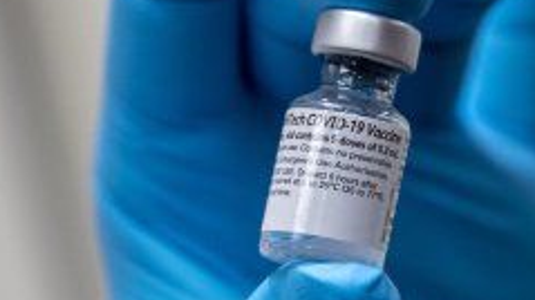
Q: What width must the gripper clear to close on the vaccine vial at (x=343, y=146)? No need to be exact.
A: 16 millimeters
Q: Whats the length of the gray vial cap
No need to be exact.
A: 13 millimeters
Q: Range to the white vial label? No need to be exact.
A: 242 millimeters
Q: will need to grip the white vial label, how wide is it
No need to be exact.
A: 20 millimeters
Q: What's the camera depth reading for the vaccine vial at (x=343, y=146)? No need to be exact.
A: 242 millimeters
